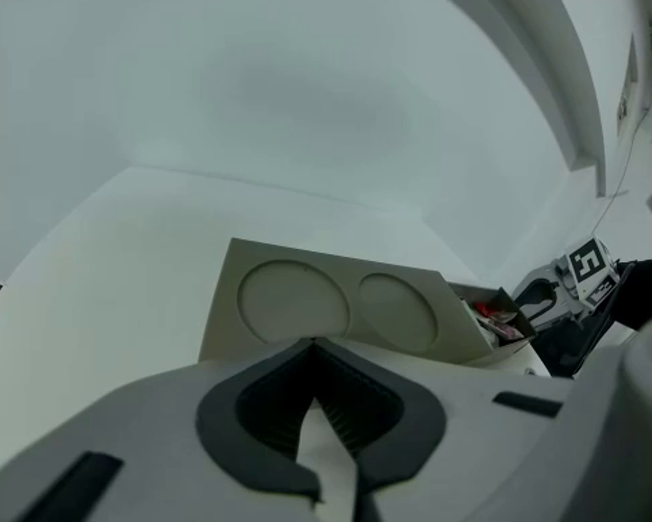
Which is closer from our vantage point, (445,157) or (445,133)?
(445,133)

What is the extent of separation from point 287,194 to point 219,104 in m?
0.23

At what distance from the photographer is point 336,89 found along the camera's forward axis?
0.32 m

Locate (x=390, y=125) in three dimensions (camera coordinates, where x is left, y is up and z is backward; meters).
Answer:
(-0.150, 0.302, -0.392)

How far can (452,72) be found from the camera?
0.32m

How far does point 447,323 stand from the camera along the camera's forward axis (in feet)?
0.58

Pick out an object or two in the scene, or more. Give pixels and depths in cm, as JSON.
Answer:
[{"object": "box", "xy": [332, 309], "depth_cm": 15.5}]

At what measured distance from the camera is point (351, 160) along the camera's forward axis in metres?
0.43

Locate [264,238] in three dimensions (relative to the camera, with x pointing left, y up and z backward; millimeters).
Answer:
(89, 32, -285)

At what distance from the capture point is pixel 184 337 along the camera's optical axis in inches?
5.94

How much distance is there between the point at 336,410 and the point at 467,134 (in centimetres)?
67.4

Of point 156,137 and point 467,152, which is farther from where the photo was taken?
point 467,152

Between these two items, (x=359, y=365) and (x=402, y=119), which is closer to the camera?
(x=359, y=365)

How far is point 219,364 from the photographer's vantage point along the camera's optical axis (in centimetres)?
7.3

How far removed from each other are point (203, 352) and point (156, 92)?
44.9 centimetres

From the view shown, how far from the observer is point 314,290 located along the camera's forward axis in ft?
0.53

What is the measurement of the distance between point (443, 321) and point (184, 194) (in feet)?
1.34

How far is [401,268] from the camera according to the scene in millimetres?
221
